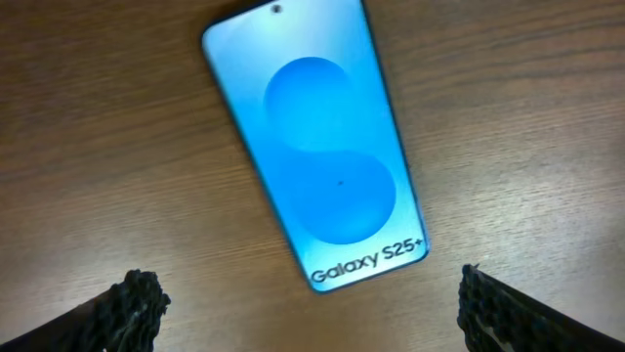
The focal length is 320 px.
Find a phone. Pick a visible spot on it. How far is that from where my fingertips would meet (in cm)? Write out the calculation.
Where the fingertips would meet: pixel (309, 289), depth: about 9.5 cm
Phone: pixel (291, 55), depth: about 14.7 cm
Forward = object depth - fingertip depth = 14.7 - 9.5 = 5.2 cm
Right of the fingertips: about -0.9 cm
Down from the fingertips: about -9.0 cm
Distance = sqrt(forward^2 + right^2 + down^2) = sqrt(5.2^2 + (-0.9)^2 + (-9.0)^2) = 10.4 cm
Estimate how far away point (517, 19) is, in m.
0.158
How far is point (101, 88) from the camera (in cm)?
15.2
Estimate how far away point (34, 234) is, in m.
0.173
